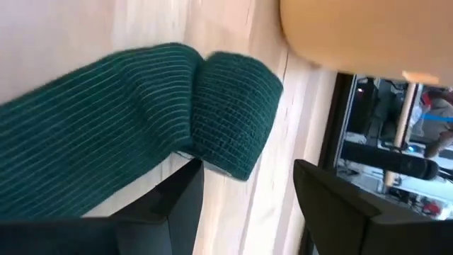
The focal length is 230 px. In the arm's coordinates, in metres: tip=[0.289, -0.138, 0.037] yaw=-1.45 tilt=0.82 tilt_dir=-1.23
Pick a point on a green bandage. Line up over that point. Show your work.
Green bandage: pixel (233, 112)
Where the gripper would land: (237, 163)
Offset right in the picture ≈ 0.002 m
Offset up in the picture ≈ 0.025 m
Picture right, in the arm's axes = (cos(yaw), sin(yaw)) = (cos(-1.45), sin(-1.45)) = (0.121, -0.993)
Picture up, in the arm's axes = (-sin(yaw), cos(yaw)) = (0.993, 0.121)
Move = offset right * picture right + offset up * picture up = 0.002 * (0.121, -0.993) + 0.025 * (0.993, 0.121) = (0.025, 0.001) m
Target = tip + move = (0.289, -0.138) + (0.025, 0.001) = (0.314, -0.137) m
Length of the move = sqrt(0.025^2 + 0.001^2) = 0.025 m
Lined up before moving (within 0.02 m)? 0.025 >= 0.02, so no
